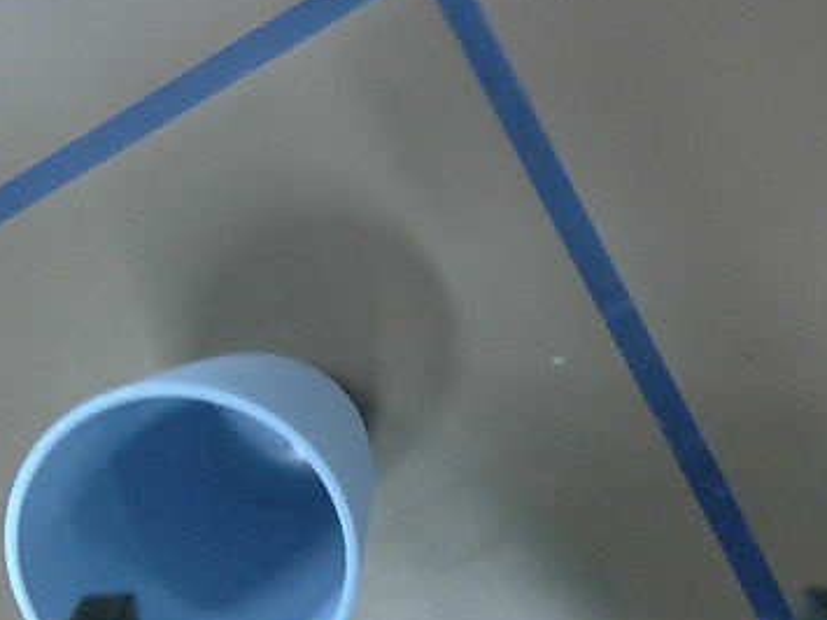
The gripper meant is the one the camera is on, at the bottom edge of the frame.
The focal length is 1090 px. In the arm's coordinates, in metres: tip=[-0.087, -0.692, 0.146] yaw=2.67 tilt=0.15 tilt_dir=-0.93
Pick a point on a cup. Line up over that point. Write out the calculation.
Cup: pixel (206, 490)
Spot straight below the gripper: (513, 411)
Gap right in the picture: about -0.089 m
Gap up in the picture: about -0.023 m
Picture right, in the arm's axes = (cos(yaw), sin(yaw)) = (cos(2.67), sin(2.67)) = (-0.891, 0.454)
Picture up, in the arm's axes = (-sin(yaw), cos(yaw)) = (-0.454, -0.891)
Move = gap right * picture right + gap up * picture up = -0.089 * (-0.891, 0.454) + (-0.023) * (-0.454, -0.891) = (0.090, -0.020) m
Target = tip + move = (-0.087, -0.692) + (0.090, -0.020) = (0.003, -0.712) m
Distance to move = sqrt(0.090^2 + (-0.020)^2) = 0.092 m
Lined up already (within 0.02 m)? 0.092 >= 0.02, so no
